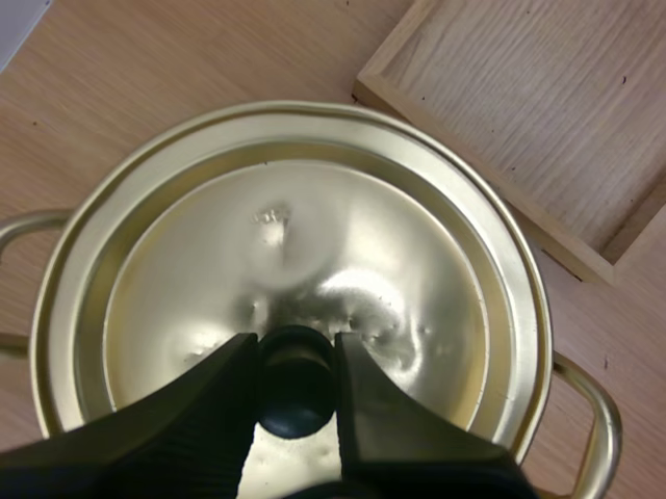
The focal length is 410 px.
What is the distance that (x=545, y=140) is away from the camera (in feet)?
0.677

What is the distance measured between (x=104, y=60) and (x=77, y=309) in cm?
14.6

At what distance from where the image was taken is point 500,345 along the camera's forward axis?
0.465ft

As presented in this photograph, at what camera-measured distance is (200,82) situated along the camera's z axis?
0.210 m

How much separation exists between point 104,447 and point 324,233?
9.2cm

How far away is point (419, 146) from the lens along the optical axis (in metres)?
0.133

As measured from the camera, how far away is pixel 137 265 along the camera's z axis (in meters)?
0.138

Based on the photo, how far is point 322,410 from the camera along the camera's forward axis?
0.111 meters

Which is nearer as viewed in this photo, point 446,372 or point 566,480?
point 446,372

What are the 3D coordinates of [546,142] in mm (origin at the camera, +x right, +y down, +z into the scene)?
(107, -52, 206)

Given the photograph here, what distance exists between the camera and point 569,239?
194 mm

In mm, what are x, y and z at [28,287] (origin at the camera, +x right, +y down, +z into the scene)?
(-166, 23, 215)

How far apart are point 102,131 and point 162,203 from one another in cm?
11.0

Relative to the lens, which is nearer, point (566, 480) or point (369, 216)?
point (369, 216)

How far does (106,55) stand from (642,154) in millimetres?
282

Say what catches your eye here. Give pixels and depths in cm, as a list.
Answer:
- lid [312, 240]: 14.1 cm

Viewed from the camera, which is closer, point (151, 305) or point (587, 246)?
point (151, 305)

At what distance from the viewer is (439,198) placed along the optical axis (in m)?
0.137
